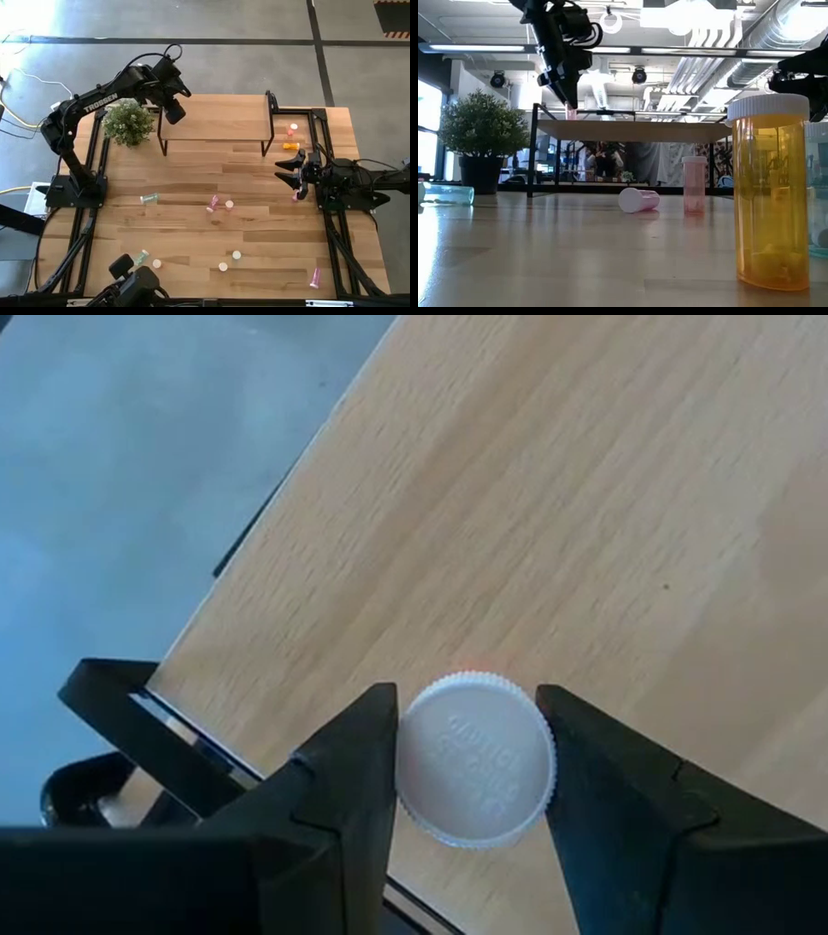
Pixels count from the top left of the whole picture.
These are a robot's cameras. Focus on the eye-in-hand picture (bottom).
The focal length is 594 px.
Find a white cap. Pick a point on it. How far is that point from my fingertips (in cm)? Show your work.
Where the fingertips would meet: pixel (477, 714), depth: about 11.0 cm
White cap: pixel (472, 756), depth: about 9.2 cm
Ahead = object depth - fingertip depth = 9.2 - 11.0 = -1.8 cm
Right of the fingertips: about -0.2 cm
Down from the fingertips: about 0.4 cm
Straight-line distance = sqrt(ahead^2 + right^2 + down^2) = sqrt((-1.8)^2 + (-0.2)^2 + 0.4^2) = 1.9 cm
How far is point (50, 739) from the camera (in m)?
1.34
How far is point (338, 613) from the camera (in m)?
0.17
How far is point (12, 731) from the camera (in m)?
1.35
